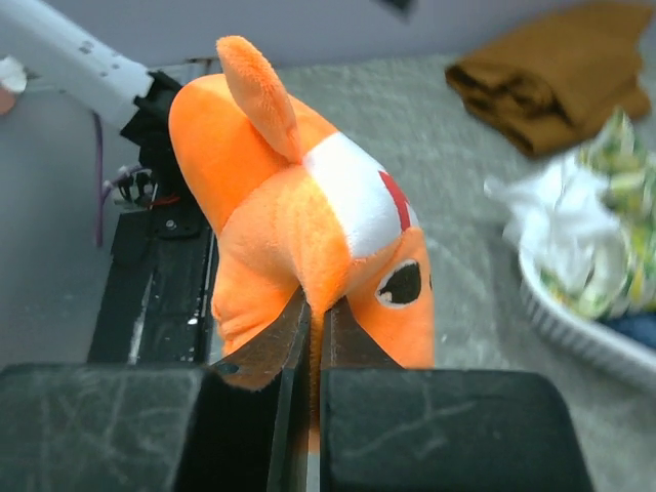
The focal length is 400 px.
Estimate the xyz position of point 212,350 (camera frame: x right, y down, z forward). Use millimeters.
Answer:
(-135, 116, 440)

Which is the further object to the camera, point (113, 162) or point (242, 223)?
point (113, 162)

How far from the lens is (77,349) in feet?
1.48

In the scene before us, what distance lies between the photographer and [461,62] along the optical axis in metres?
0.63

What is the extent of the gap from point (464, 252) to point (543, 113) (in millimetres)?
250

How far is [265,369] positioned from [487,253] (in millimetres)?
457

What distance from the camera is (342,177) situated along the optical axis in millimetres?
138

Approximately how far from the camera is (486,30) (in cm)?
71.4

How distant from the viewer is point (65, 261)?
0.52 meters

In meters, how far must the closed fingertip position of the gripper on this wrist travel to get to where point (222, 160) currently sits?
0.06

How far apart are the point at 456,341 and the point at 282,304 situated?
33.4 centimetres

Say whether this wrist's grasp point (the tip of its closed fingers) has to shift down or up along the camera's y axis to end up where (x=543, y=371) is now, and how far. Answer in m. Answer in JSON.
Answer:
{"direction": "down", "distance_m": 0.111}

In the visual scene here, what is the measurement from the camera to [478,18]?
696 millimetres

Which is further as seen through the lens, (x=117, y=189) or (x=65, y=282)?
(x=117, y=189)

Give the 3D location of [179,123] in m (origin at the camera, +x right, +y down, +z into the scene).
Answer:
(-0.065, -0.050, 0.166)

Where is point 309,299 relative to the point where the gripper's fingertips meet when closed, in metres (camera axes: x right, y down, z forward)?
(-0.003, -0.002, -0.029)

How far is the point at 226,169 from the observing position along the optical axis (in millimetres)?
153

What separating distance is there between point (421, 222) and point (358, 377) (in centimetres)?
49.7

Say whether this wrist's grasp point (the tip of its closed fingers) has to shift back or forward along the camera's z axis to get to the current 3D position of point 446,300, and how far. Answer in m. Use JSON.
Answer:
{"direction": "forward", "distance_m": 0.307}

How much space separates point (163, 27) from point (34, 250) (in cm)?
42.4

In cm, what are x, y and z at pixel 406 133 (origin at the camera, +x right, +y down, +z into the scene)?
(10.6, -16.7, 60.8)

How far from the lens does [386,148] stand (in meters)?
0.59

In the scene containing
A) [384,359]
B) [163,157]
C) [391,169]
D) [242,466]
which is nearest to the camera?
[242,466]

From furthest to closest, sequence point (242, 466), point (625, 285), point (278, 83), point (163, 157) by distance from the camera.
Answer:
1. point (163, 157)
2. point (625, 285)
3. point (278, 83)
4. point (242, 466)

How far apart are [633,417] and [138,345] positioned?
0.51 metres

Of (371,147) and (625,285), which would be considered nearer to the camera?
(625,285)

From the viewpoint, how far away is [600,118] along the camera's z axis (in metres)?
0.57
